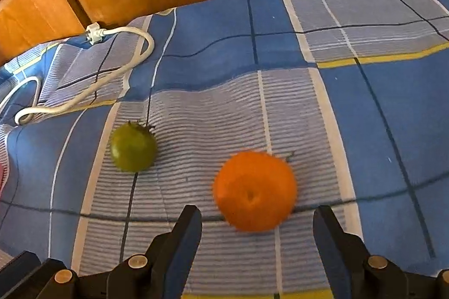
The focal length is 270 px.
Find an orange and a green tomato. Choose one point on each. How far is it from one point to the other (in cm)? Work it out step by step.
Orange: at (255, 190), depth ≈ 11.4 cm
Green tomato: at (132, 149), depth ≈ 15.3 cm
Difference across the image ≈ 7.9 cm
Depth difference = 15.3 − 11.4 = 3.9 cm
Distance = √(difference across the image² + depth difference²) = √(7.9² + 3.9²) = 8.8 cm
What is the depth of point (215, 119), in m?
0.179
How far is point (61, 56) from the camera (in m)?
0.289
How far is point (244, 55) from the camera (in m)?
0.205
